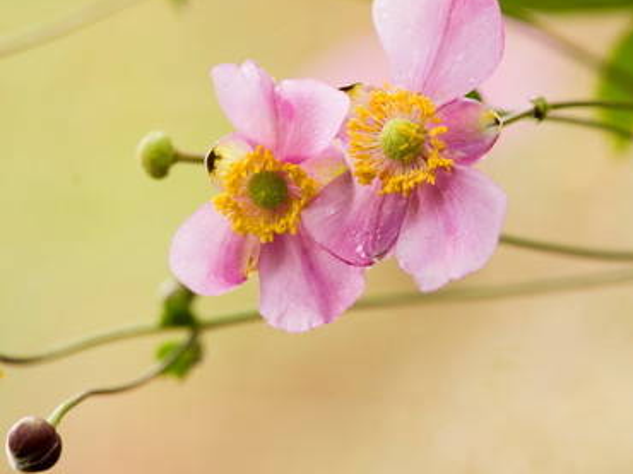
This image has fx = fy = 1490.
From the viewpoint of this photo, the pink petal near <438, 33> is 22 centimetres away.
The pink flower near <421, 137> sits 22 centimetres from the camera.
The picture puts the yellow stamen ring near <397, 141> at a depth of 22 centimetres.
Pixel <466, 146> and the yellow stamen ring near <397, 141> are 1 centimetre apart.
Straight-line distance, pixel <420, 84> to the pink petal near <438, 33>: 1 centimetre.
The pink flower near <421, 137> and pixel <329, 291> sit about 3 centimetres from each other.
